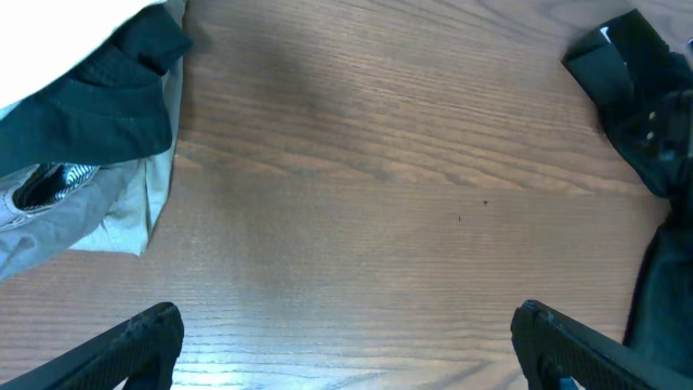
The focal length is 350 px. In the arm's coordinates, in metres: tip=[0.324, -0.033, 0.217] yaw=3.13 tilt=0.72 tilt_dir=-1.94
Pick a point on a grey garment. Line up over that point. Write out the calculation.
Grey garment: pixel (35, 242)
Spot straight below the gripper: (270, 283)
Offset right in the picture ≈ -0.148 m
Offset up in the picture ≈ 0.027 m
Picture right, in the arm's axes = (cos(yaw), sin(yaw)) = (cos(3.13), sin(3.13)) = (-1.000, 0.012)
Picture up, in the arm's axes = (-sin(yaw), cos(yaw)) = (-0.012, -1.000)
Move = offset right · picture right + offset up · picture up = -0.148 · (-1.000, 0.012) + 0.027 · (-0.012, -1.000) = (0.148, -0.029) m
Goal = tip + move = (0.324, -0.033) + (0.148, -0.029) = (0.472, -0.062) m
Length of the move = √(0.148² + (-0.029)²) = 0.151 m
Lined up before moving (within 0.02 m)? 0.151 ≥ 0.02, so no
